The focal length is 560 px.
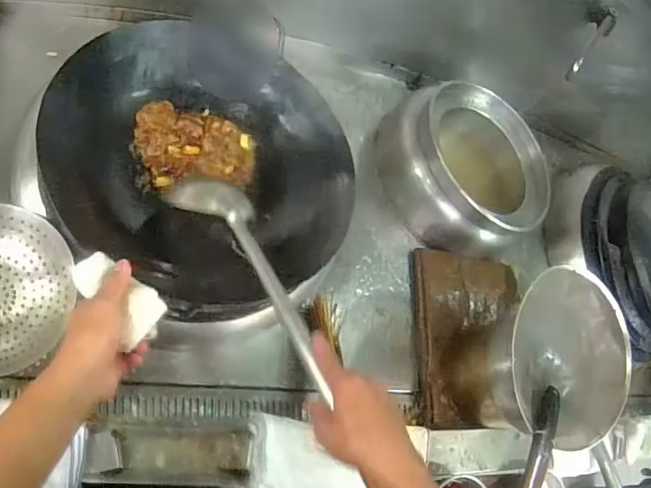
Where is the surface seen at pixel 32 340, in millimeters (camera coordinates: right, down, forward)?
(-394, 124, 669)

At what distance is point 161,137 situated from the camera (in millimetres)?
786

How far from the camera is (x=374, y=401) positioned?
53.2 cm

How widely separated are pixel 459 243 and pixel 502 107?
0.33 meters

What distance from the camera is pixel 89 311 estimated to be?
19.26 inches

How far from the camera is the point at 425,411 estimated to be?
0.98 meters

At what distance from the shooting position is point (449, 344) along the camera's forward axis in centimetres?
102.8

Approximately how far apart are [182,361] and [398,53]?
83.7 centimetres

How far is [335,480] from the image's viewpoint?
2.583 feet

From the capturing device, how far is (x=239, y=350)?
0.98 metres

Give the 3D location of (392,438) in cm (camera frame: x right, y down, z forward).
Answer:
(6.9, 18.0, 50.6)

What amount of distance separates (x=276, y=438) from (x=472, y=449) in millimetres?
415

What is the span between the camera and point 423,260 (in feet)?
3.55

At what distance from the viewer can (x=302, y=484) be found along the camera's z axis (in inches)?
29.67

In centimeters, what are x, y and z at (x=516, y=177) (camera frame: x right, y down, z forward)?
(43.9, -16.3, 121.3)
